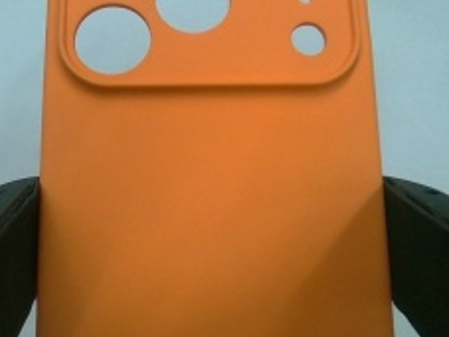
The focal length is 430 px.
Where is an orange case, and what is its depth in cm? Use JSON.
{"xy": [214, 296], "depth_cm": 8.1}
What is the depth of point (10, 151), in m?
0.214
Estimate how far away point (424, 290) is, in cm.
7.4
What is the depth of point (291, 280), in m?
0.082
